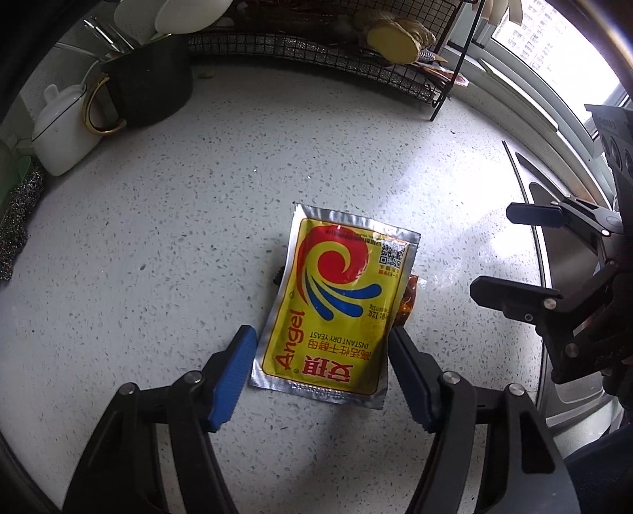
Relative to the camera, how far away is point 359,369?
0.115 metres

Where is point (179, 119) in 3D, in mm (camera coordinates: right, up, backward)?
(-131, 136, -168)

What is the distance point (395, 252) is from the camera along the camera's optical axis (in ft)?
0.404

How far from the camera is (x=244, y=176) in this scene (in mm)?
155

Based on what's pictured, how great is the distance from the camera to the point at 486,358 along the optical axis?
0.137m

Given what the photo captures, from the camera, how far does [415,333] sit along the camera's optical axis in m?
0.135

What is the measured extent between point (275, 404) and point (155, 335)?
0.077 m

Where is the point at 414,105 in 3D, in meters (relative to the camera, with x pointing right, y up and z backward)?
(0.118, 0.200, -0.237)

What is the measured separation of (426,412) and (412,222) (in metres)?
0.132

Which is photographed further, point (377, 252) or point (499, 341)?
point (499, 341)

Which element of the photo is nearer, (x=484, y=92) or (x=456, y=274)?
(x=456, y=274)

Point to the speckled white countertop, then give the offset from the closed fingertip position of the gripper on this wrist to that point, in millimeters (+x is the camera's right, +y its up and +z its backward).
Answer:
(197,237), offset (-74, 52, -3)

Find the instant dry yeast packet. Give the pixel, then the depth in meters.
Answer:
[334, 304], 0.118 meters

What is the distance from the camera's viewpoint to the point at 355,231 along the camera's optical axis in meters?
0.124

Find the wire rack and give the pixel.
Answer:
[356,51]

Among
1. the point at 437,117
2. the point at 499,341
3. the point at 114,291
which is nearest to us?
the point at 114,291

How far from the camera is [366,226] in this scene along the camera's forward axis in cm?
12.5

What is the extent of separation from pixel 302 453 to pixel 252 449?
27 mm

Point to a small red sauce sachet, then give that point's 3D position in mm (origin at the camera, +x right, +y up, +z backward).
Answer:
[407,302], at (49, -21, -129)

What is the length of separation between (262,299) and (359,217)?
0.068m

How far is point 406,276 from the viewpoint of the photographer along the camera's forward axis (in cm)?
12.2
